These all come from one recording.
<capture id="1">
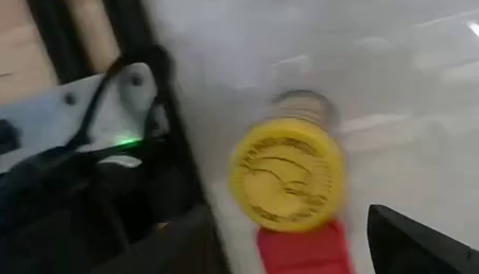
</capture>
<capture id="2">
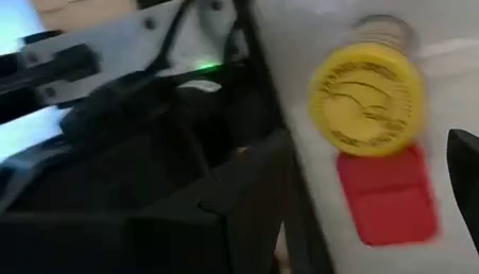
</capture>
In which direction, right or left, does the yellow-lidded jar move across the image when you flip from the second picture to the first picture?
left
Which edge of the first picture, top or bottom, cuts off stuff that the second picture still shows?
bottom
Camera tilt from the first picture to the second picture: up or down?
down
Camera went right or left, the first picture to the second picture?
left
